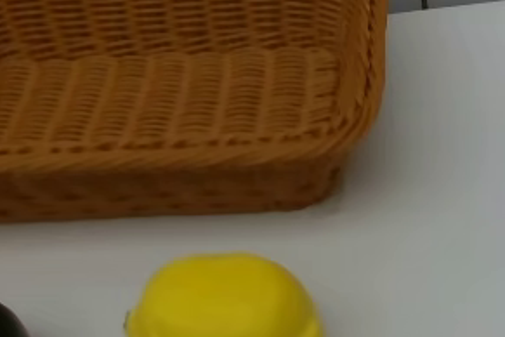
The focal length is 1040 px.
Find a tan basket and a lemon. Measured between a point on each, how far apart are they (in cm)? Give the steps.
Tan basket: pixel (200, 79), depth ≈ 63.3 cm
Lemon: pixel (224, 325), depth ≈ 43.5 cm
Gap in the image plane ≈ 14.8 cm
Depth gap = 63.3 - 43.5 = 19.8 cm
Total distance = √(gap in the image plane² + depth gap²) = √(14.8² + 19.8²) = 24.7 cm
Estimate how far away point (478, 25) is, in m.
0.650
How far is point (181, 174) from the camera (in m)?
0.510
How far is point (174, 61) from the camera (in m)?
0.646
